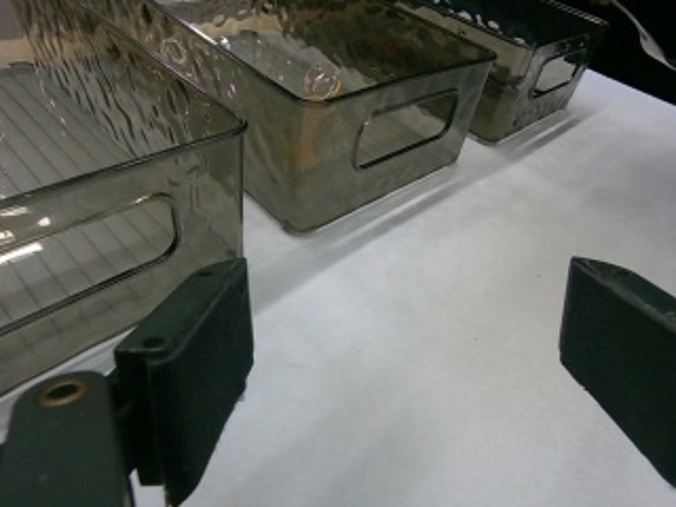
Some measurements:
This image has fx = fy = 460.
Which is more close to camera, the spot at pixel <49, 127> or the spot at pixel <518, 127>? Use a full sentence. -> In the depth comparison of the spot at pixel <49, 127> and the spot at pixel <518, 127>, the closer one is the spot at pixel <49, 127>.
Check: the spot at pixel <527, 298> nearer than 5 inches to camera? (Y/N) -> N
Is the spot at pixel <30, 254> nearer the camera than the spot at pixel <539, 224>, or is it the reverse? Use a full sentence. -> Looking at the spot at pixel <30, 254> and the spot at pixel <539, 224>, what sits nearer the lens is the spot at pixel <30, 254>.
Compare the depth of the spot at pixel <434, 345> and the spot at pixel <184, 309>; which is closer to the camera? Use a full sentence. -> In the depth comparison of the spot at pixel <434, 345> and the spot at pixel <184, 309>, the closer one is the spot at pixel <184, 309>.
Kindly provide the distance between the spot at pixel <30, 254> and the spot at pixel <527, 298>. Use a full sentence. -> The spot at pixel <527, 298> lies at a distance from the spot at pixel <30, 254> of about 9.3 inches.
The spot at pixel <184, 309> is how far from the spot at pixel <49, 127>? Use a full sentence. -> Measured in 3D, the distance from the spot at pixel <49, 127> to the spot at pixel <184, 309> is 10.5 inches.
